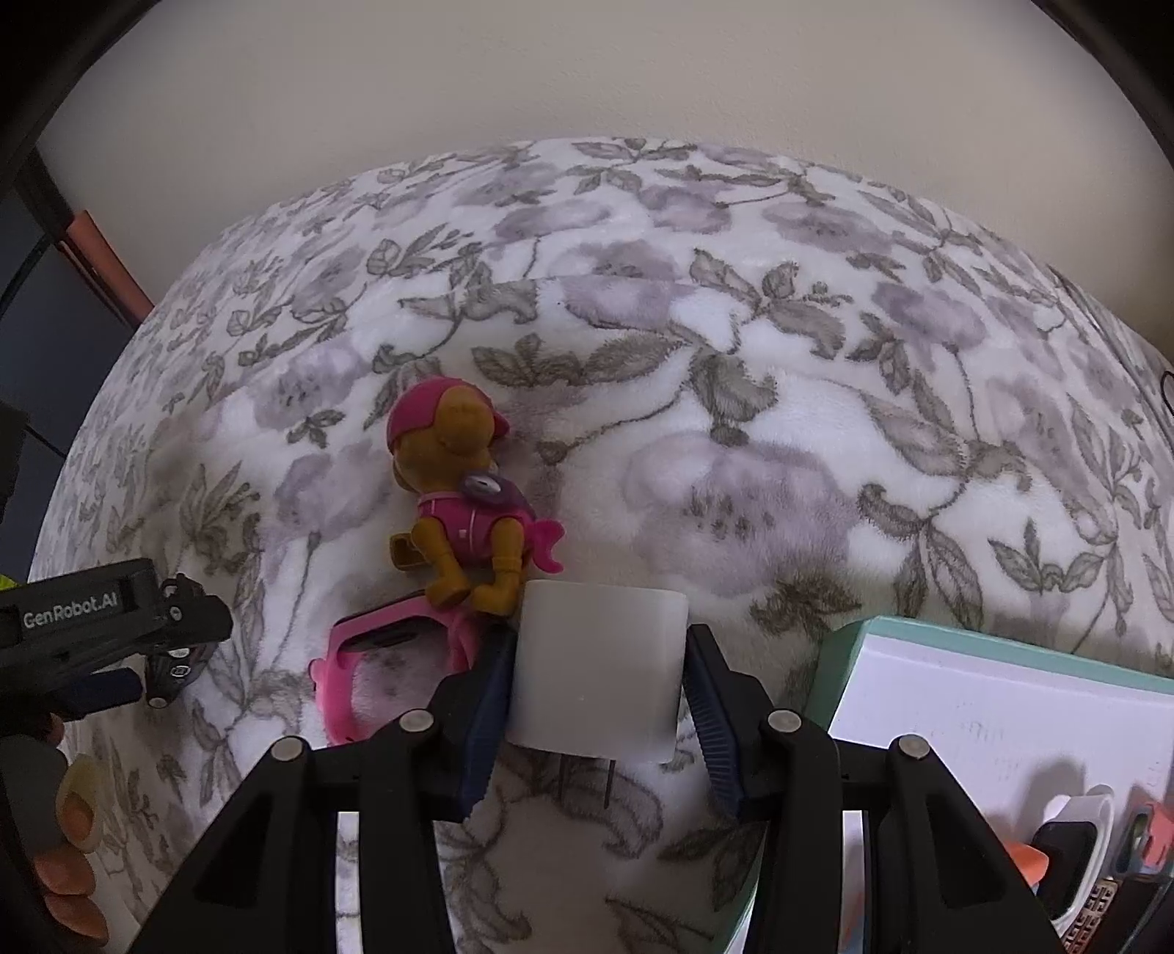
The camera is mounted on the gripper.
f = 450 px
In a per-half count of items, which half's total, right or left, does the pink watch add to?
Left.
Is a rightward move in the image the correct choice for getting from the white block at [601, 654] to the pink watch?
No.
